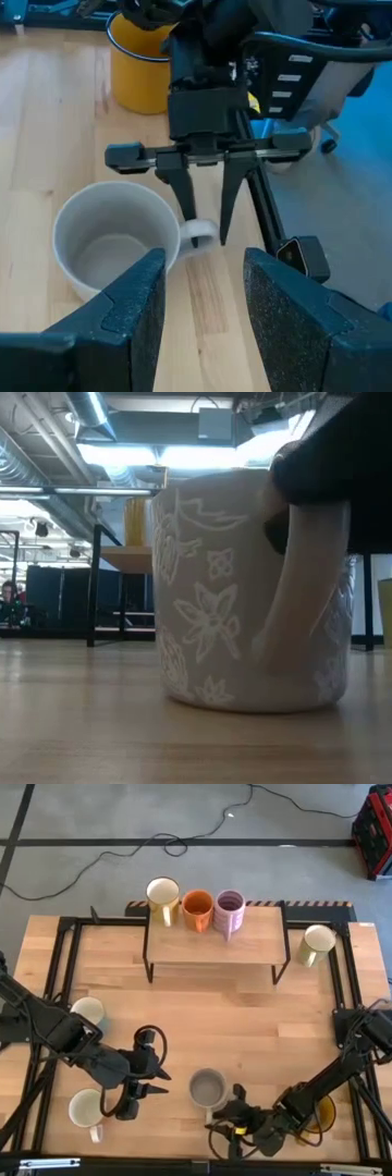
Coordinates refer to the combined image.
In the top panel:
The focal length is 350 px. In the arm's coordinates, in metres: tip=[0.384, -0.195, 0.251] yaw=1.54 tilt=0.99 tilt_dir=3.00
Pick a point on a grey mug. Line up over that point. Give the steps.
Grey mug: pixel (110, 240)
Going straight down, the gripper lands at: (135, 387)
Error right in the picture ≈ -0.035 m
Error up in the picture ≈ 0.136 m
Picture right, in the arm's axes = (cos(yaw), sin(yaw)) = (cos(1.54), sin(1.54)) = (0.031, 1.000)
Picture up, in the arm's axes = (-sin(yaw), cos(yaw)) = (-1.000, 0.031)
Move = error right × picture right + error up × picture up = -0.035 × (0.031, 1.000) + 0.136 × (-1.000, 0.031) = (-0.137, -0.031) m
Target = tip + move = (0.384, -0.195) + (-0.137, -0.031) = (0.247, -0.226) m
Length of the move = √((-0.137)² + (-0.031)²) = 0.140 m
Lined up to begin with (within 0.02 m)? 0.140 ≥ 0.02, so no
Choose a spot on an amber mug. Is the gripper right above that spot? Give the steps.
Amber mug: pixel (143, 72)
Going straight down, the gripper lands at: (135, 387)
Error right in the picture ≈ -0.016 m, ignoring height (the point only appears right of the landing spot because of the viewpoint)
Error up in the picture ≈ 0.333 m
Picture right, in the arm's axes = (cos(yaw), sin(yaw)) = (cos(1.54), sin(1.54)) = (0.031, 1.000)
Picture up, in the arm's axes = (-sin(yaw), cos(yaw)) = (-1.000, 0.031)
Move = error right × picture right + error up × picture up = -0.016 × (0.031, 1.000) + 0.333 × (-1.000, 0.031) = (-0.333, -0.006) m
Target = tip + move = (0.384, -0.195) + (-0.333, -0.006) = (0.051, -0.201) m
Length of the move = √((-0.333)² + (-0.006)²) = 0.333 m
Lined up (within 0.02 m)? 0.333 ≥ 0.02, so no
